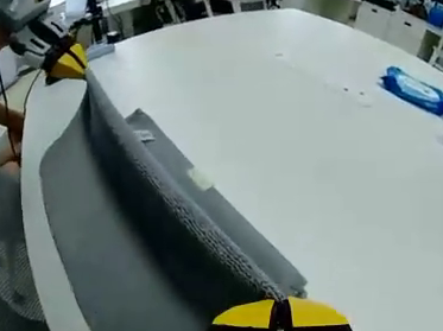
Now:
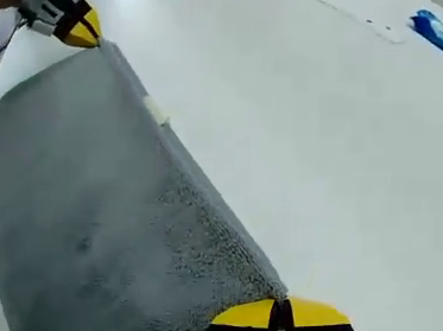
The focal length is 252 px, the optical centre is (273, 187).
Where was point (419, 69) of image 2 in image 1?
[386, 125]
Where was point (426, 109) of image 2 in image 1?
[391, 159]
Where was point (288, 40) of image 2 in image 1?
[284, 117]
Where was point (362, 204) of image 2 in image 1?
[346, 231]
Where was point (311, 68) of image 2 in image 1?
[304, 139]
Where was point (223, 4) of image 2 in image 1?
[229, 82]
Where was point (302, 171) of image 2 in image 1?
[305, 213]
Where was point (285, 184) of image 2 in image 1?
[296, 222]
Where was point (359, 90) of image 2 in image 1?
[339, 153]
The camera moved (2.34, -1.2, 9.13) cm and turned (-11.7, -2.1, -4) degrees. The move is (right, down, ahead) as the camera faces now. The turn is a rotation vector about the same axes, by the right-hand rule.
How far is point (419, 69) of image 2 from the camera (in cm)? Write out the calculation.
Same point in image 1: (386, 125)
Lens distortion: too large to triangulate
Estimated depth: about 26.2 cm
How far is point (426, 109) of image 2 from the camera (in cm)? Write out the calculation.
Same point in image 1: (391, 159)
Lens distortion: too large to triangulate
Estimated depth: about 22.1 cm
